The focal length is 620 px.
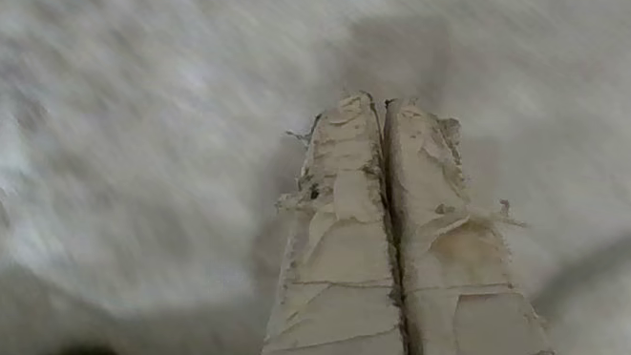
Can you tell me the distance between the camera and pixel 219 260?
409 millimetres

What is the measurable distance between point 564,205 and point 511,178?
3.6 centimetres

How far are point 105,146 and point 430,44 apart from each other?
0.645 feet

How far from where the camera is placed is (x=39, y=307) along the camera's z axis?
1.527 feet

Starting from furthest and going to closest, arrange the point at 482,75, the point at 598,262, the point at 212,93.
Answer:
the point at 598,262, the point at 212,93, the point at 482,75

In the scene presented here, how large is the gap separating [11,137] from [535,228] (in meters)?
0.315

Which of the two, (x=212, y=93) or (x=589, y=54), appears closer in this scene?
(x=589, y=54)

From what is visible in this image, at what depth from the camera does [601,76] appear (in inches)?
11.67

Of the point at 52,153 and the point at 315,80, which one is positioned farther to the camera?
the point at 52,153

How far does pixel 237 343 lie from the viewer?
1.510 ft

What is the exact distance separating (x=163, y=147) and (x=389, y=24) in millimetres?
150

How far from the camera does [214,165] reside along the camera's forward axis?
0.361 m

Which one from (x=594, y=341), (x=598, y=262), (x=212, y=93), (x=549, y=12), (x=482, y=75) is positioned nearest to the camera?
(x=549, y=12)

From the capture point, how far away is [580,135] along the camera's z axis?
1.043 feet

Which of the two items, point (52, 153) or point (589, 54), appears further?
point (52, 153)

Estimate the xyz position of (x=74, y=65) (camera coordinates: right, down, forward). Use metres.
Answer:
(-0.131, -0.061, 0.331)

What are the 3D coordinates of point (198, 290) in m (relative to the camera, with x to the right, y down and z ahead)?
(-0.082, 0.078, 0.431)

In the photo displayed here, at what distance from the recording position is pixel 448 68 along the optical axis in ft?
0.999

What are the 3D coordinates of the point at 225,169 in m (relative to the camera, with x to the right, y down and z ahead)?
(-0.053, -0.005, 0.362)

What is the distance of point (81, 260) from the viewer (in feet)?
1.398

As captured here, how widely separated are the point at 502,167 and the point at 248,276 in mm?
182

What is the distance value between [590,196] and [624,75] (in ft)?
0.247

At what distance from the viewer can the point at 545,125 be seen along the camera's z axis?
1.039 feet
